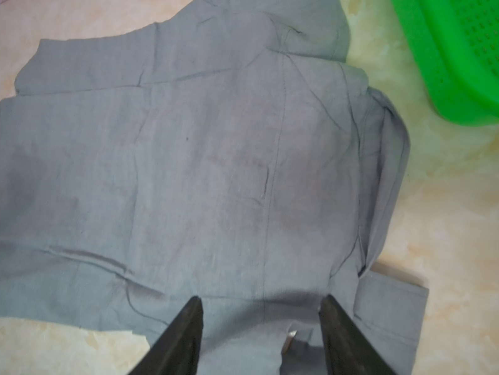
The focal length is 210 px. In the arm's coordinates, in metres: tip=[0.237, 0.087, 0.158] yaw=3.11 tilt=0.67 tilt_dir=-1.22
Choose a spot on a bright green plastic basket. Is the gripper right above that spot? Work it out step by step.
Bright green plastic basket: pixel (486, 46)
Spot straight below the gripper: (293, 256)
Offset right in the image: about 0.193 m
Offset up in the image: about 0.195 m
Image right, in the arm's axes = (cos(yaw), sin(yaw)) = (cos(3.11), sin(3.11)) = (-1.000, 0.032)
Image up, in the arm's axes = (-sin(yaw), cos(yaw)) = (-0.032, -1.000)
Move = offset right * image right + offset up * image up = 0.193 * (-1.000, 0.032) + 0.195 * (-0.032, -1.000) = (-0.199, -0.189) m
Goal = tip + move = (0.237, 0.087) + (-0.199, -0.189) = (0.038, -0.102) m
Length of the move = sqrt((-0.199)^2 + (-0.189)^2) = 0.274 m
Lined up (within 0.02 m)? 0.274 >= 0.02, so no
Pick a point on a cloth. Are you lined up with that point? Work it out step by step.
Cloth: pixel (191, 158)
Spot straight below the gripper: (293, 256)
Offset right in the image: about -0.133 m
Offset up in the image: about 0.114 m
Image right, in the arm's axes = (cos(yaw), sin(yaw)) = (cos(3.11), sin(3.11)) = (-1.000, 0.032)
Image up, in the arm's axes = (-sin(yaw), cos(yaw)) = (-0.032, -1.000)
Move = offset right * image right + offset up * image up = -0.133 * (-1.000, 0.032) + 0.114 * (-0.032, -1.000) = (0.129, -0.118) m
Goal = tip + move = (0.237, 0.087) + (0.129, -0.118) = (0.366, -0.031) m
Length of the move = sqrt(0.129^2 + (-0.118)^2) = 0.175 m
Lined up (within 0.02 m)? 0.175 >= 0.02, so no
